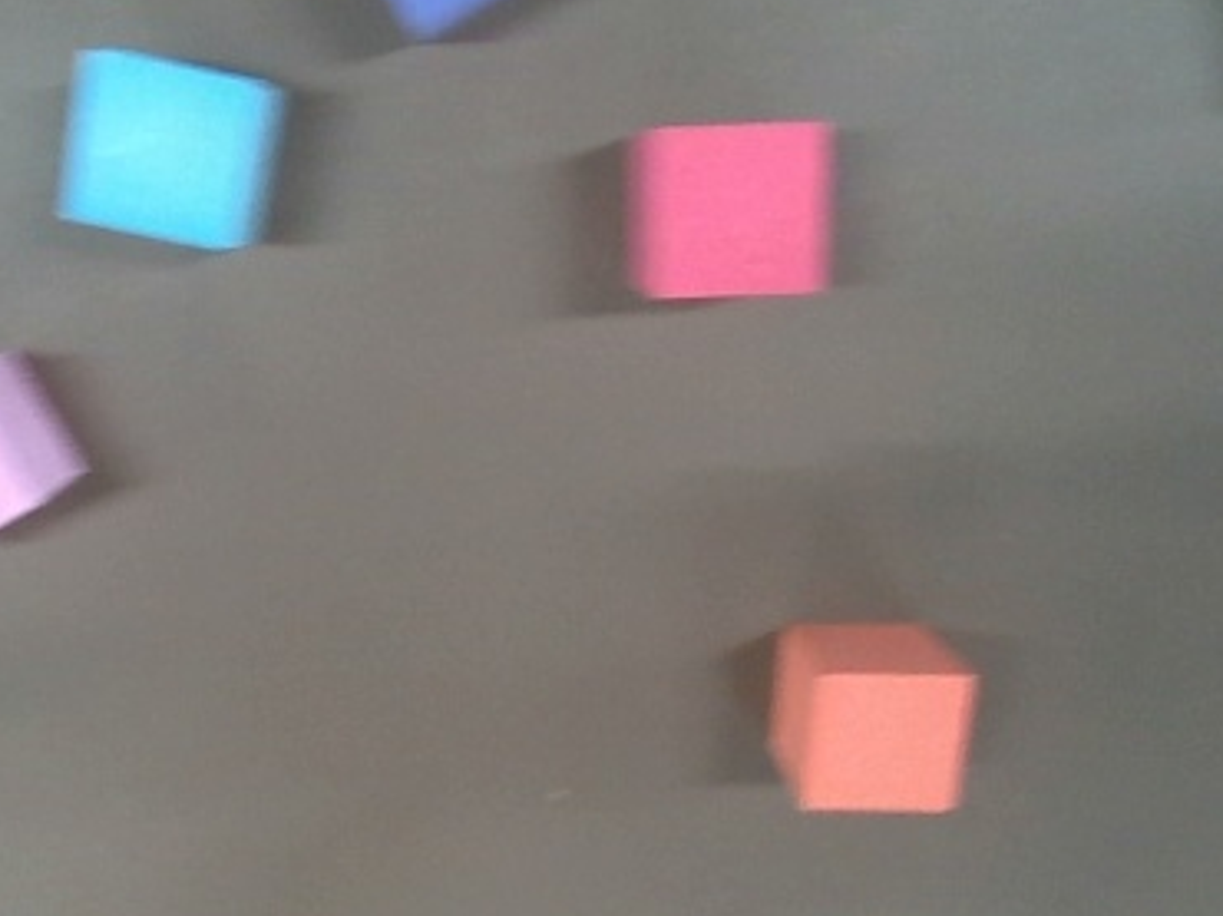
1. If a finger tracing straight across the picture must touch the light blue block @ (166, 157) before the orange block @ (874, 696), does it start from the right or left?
left
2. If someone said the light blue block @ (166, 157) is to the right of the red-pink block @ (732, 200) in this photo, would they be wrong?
yes
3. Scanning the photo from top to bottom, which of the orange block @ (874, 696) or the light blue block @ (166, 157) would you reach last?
the orange block
